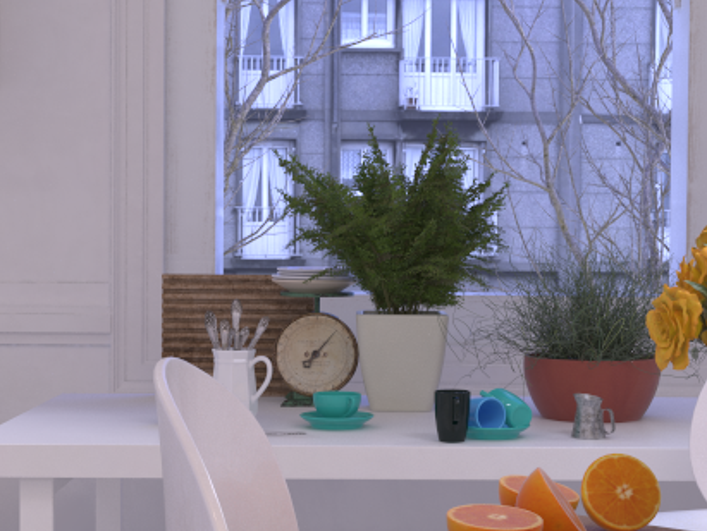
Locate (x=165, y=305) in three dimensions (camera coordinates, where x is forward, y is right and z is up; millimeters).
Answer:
(2956, -362, -77)

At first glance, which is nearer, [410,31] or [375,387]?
[375,387]

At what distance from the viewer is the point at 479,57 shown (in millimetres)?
6593

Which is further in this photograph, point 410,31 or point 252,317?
point 410,31

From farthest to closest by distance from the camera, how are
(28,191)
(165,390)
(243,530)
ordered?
(28,191)
(243,530)
(165,390)

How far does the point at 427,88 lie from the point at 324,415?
427 centimetres

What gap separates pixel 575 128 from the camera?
260 inches

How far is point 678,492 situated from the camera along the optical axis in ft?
10.7

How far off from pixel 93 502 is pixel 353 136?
11.6 feet

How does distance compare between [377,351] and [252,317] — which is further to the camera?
[252,317]

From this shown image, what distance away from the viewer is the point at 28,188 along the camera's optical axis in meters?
3.27

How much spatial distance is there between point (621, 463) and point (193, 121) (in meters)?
2.03

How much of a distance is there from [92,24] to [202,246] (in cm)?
52

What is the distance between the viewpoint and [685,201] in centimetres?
331

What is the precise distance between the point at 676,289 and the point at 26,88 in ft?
7.15

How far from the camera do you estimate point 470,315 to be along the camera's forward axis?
3.30 metres

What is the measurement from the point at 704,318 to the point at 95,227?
2.09 m

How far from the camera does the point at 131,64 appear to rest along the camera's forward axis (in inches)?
128

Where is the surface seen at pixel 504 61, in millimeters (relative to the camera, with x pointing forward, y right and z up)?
(6593, 655, 885)

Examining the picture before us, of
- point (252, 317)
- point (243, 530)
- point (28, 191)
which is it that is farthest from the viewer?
point (28, 191)

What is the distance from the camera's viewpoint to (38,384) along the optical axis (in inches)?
129

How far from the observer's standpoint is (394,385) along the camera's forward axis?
269 centimetres

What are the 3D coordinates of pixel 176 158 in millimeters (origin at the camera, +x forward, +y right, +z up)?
(3302, -381, 230)
